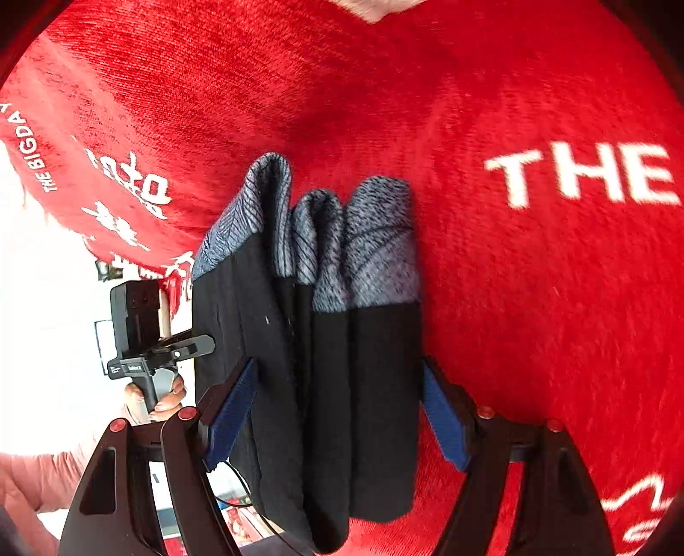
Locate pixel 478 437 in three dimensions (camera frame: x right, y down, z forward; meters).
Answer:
(0.045, 0.046, 0.065)

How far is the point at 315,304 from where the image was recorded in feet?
0.373

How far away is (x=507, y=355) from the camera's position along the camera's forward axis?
0.095 m

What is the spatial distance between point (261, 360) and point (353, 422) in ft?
0.165

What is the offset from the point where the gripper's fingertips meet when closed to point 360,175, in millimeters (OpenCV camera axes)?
(14, -114, 36)

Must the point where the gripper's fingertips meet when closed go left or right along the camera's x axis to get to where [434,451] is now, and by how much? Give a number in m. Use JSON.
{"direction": "right", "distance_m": 0.050}

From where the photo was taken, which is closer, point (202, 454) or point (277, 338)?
point (202, 454)

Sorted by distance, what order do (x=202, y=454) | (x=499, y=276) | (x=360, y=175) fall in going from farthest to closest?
(x=360, y=175), (x=499, y=276), (x=202, y=454)

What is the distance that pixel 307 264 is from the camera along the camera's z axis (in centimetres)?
11.2

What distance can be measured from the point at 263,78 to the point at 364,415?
173mm

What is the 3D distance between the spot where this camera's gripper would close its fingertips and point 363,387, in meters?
0.024

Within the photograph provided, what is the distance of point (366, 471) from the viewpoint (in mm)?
105

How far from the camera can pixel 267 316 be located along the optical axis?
0.360 ft

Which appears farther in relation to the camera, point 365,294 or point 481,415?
point 365,294

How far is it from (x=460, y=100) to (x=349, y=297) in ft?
0.382

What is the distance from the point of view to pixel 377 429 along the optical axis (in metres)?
0.106

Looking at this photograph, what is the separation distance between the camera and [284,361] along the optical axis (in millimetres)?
107

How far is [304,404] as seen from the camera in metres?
0.112

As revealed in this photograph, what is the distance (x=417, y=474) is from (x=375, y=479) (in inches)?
1.26

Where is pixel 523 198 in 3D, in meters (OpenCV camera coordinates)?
(0.082, -0.041, 0.089)

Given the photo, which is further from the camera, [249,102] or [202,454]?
[249,102]

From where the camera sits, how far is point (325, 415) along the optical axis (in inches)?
4.31

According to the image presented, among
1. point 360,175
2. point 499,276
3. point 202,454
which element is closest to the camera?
point 202,454

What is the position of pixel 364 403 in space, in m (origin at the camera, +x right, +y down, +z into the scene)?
(0.012, 0.049, 0.107)

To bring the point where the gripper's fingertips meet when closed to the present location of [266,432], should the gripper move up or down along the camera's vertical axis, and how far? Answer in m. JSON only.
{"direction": "down", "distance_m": 0.032}

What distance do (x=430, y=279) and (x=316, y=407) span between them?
0.273 ft

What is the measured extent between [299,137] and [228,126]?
0.049 metres
